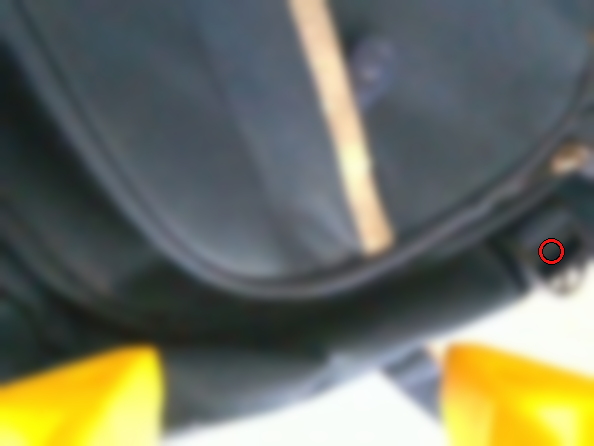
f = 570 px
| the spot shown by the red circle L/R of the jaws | right |
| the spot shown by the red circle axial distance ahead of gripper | 112 mm |
